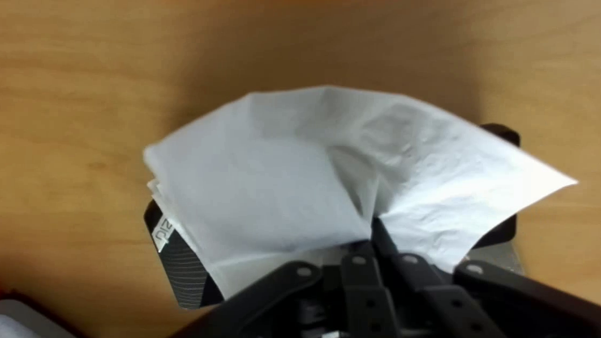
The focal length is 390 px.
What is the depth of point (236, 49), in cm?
16.3
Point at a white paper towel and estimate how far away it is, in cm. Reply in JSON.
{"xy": [303, 160], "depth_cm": 15.4}
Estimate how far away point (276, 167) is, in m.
0.15
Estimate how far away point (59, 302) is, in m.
0.21
